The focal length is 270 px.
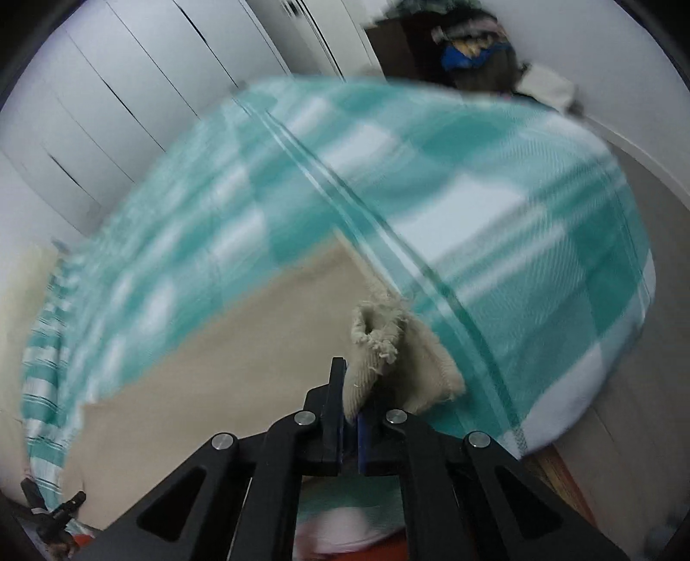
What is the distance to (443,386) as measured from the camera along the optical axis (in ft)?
0.37

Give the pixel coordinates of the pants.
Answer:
(206,358)

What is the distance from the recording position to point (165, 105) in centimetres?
124.7

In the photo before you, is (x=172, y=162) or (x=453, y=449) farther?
(x=172, y=162)

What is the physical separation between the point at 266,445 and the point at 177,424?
7.41 inches

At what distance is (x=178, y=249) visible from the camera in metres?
0.38

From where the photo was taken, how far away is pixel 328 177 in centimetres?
26.5

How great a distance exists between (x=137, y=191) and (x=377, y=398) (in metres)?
1.53

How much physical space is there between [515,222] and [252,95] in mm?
1095

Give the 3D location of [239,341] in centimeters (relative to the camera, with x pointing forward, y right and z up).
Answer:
(19.0, -8.5, -3.5)

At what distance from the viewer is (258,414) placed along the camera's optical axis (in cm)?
15.8

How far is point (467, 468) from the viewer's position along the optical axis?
0.06m

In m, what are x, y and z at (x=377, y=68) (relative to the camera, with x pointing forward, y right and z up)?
(1.649, 0.247, 1.955)

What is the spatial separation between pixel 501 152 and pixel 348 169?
154 mm

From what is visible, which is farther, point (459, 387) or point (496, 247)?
point (496, 247)

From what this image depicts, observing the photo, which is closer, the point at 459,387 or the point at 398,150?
the point at 459,387

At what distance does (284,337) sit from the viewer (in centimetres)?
17.8

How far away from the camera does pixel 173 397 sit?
19.5 cm
